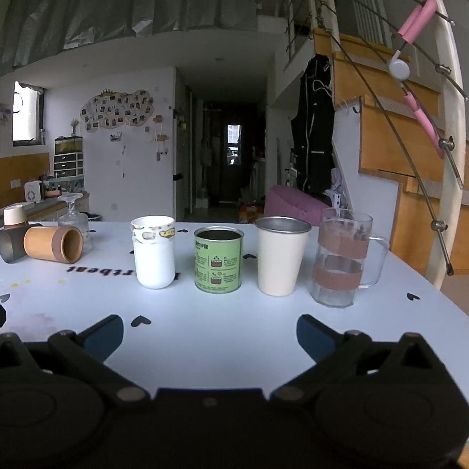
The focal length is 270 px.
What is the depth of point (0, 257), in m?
0.463
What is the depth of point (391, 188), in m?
0.528
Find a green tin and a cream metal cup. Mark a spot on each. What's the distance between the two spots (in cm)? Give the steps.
Green tin: at (218, 264), depth ~ 35.6 cm
Cream metal cup: at (281, 255), depth ~ 33.5 cm
Offset in the image plane ~ 8.1 cm
Depth offset = 35.6 - 33.5 = 2.1 cm
Straight-line distance = sqrt(offset in the image plane**2 + depth offset**2) = sqrt(8.1**2 + 2.1**2) = 8.4 cm
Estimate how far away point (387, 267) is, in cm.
44.8
